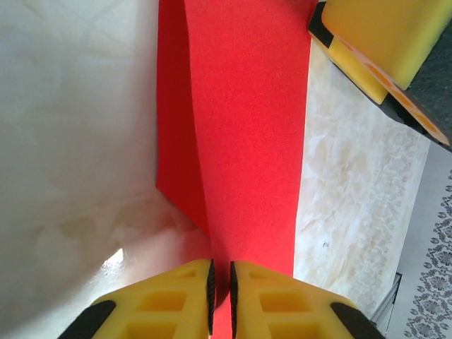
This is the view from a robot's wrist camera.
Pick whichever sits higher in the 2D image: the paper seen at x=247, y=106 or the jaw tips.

the paper seen at x=247, y=106

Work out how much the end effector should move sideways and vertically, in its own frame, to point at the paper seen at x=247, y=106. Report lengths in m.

0.011 m to the right, 0.043 m up

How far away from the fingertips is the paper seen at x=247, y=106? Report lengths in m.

0.072 m

